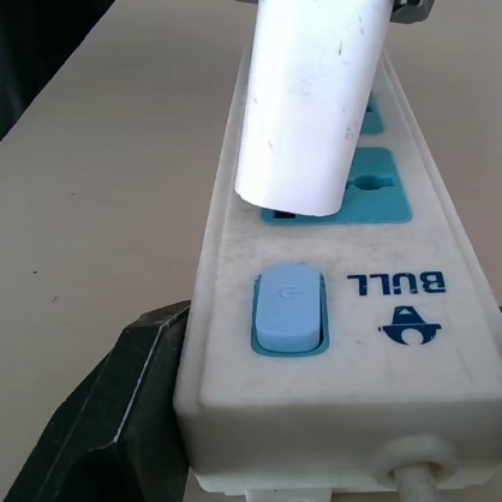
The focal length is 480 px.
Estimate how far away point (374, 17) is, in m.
0.076
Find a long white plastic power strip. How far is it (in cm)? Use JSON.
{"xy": [347, 344], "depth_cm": 7.6}
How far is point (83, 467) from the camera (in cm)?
5.8
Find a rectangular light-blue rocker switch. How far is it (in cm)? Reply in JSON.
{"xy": [286, 309], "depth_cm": 7.7}
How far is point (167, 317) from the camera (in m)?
0.083
